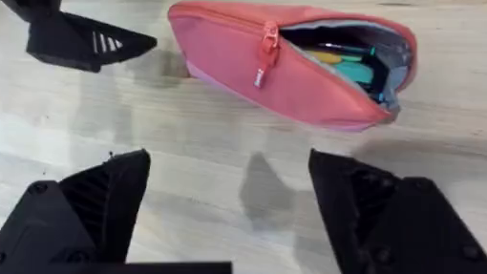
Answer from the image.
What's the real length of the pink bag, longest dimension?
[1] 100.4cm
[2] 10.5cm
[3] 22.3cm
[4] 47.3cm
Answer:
[3] 22.3cm
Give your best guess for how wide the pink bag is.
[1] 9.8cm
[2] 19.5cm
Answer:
[1] 9.8cm
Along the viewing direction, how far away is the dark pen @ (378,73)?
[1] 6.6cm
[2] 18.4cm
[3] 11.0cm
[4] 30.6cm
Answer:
[4] 30.6cm
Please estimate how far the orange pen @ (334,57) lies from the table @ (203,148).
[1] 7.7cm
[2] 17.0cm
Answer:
[2] 17.0cm
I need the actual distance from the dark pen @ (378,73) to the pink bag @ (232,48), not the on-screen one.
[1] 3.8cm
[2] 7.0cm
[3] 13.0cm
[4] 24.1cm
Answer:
[3] 13.0cm
